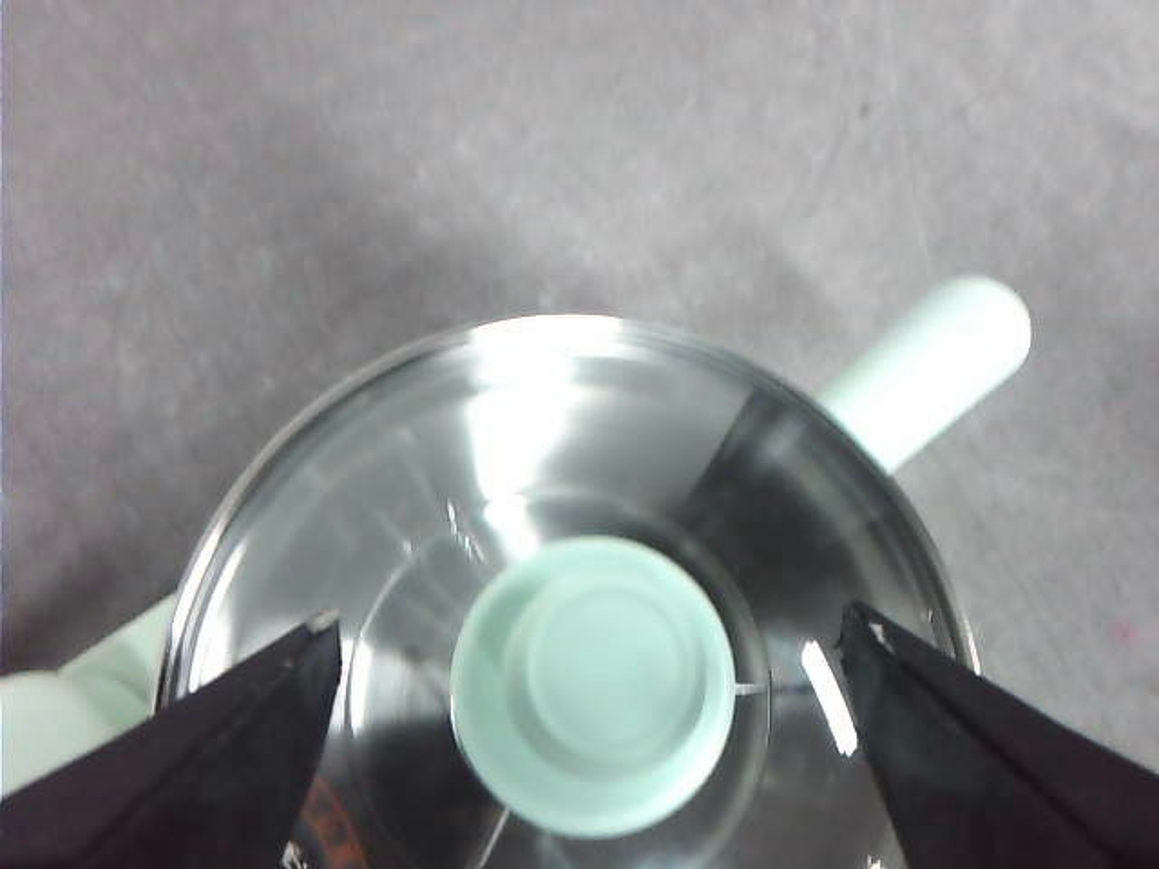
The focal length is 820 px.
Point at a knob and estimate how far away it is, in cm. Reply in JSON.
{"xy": [596, 685], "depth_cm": 12.1}
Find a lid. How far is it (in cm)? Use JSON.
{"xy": [527, 437], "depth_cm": 19.4}
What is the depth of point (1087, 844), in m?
0.07
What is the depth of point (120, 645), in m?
0.23
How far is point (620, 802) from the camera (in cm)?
13.2
